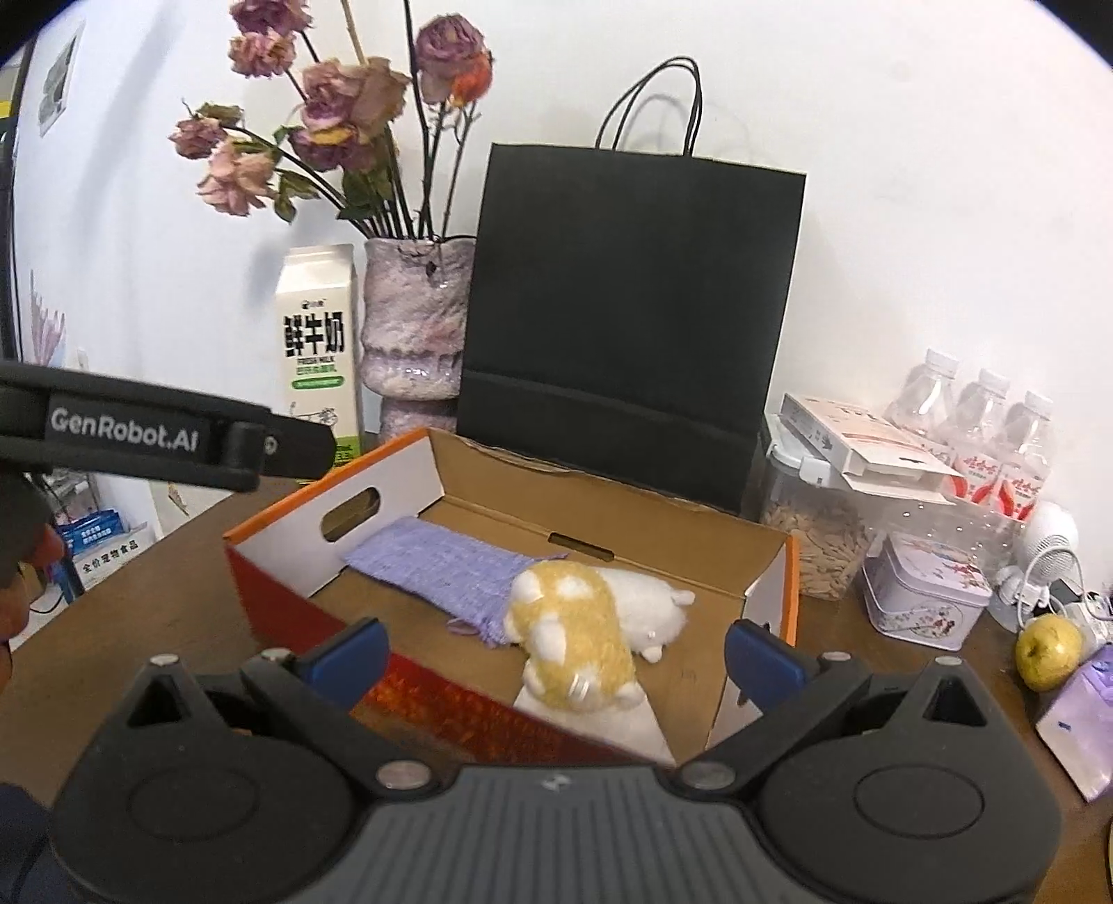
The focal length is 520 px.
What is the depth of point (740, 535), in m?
0.368
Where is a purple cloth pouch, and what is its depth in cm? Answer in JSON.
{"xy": [465, 576], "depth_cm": 36.5}
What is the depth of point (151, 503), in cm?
100.5
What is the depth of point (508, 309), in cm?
39.8
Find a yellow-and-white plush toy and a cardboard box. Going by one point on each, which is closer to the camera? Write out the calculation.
Yellow-and-white plush toy: pixel (562, 613), depth ≈ 26.9 cm
Cardboard box: pixel (875, 456), depth ≈ 30.1 cm
Depths: 26.9 < 30.1
Closer: yellow-and-white plush toy
